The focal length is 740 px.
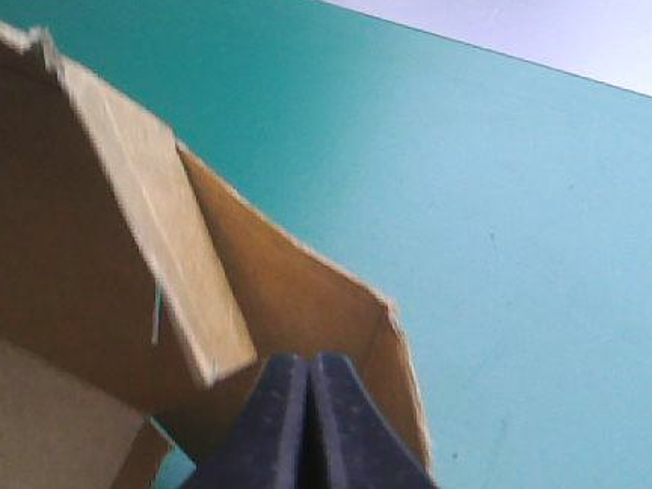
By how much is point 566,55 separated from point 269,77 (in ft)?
5.144

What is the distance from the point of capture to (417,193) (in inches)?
22.65

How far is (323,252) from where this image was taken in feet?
1.751

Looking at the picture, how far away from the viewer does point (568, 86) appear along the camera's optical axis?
67.3 centimetres

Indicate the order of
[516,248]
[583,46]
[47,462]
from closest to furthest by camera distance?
[47,462] < [516,248] < [583,46]

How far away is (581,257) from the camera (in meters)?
0.550

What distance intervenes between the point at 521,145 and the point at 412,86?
0.355ft

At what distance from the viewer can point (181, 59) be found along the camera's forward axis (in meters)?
0.653

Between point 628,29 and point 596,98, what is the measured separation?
1.629 metres

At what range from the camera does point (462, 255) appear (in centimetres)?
54.1

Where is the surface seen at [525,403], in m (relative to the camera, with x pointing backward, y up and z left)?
(-0.473, -0.098, -0.123)

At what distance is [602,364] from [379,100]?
28.1 centimetres

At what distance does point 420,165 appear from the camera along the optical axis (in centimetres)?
59.5

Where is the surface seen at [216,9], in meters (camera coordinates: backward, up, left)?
(-0.703, 0.225, 0.105)

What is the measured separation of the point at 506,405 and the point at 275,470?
410mm

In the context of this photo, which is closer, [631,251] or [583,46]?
[631,251]

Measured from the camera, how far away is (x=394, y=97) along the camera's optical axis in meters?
0.644

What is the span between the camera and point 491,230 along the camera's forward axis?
559mm

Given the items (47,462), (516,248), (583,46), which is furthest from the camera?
(583,46)

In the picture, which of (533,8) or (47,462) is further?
(533,8)

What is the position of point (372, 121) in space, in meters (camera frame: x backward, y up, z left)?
(-0.623, 0.103, -0.039)

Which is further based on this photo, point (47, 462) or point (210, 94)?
point (210, 94)

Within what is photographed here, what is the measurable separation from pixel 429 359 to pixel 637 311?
0.155 meters
